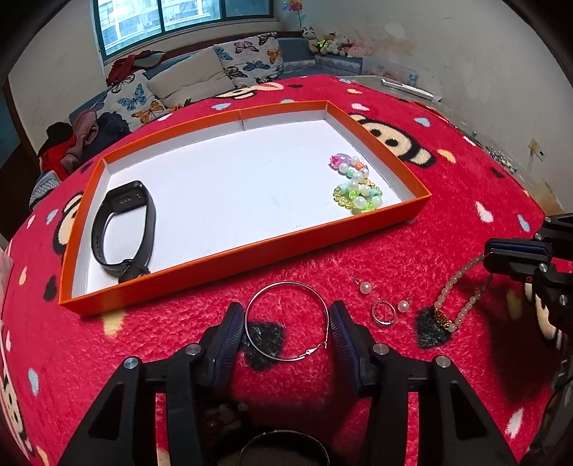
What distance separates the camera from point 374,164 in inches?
7.98

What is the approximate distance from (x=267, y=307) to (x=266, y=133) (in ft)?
0.65

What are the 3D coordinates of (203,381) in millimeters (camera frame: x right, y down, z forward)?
(-30, 48, 66)

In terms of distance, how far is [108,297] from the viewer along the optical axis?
104 mm

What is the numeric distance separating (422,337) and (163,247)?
193 millimetres

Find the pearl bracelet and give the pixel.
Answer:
(455, 301)

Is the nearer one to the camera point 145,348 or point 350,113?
point 145,348

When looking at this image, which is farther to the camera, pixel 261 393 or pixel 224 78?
pixel 224 78

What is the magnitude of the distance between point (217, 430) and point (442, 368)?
11.4 centimetres

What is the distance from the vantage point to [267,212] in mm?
167

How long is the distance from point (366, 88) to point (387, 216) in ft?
1.34

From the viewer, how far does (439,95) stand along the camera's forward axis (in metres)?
1.12

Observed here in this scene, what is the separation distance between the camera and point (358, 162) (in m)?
0.20

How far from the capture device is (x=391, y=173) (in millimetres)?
184

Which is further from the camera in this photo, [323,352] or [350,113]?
[350,113]

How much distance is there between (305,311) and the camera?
12.9 cm

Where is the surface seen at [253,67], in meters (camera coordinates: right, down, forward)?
(-0.263, -1.431, 1.283)

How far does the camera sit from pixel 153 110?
1044 millimetres

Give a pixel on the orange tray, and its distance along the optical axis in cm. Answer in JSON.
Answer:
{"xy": [251, 259], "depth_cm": 12.8}
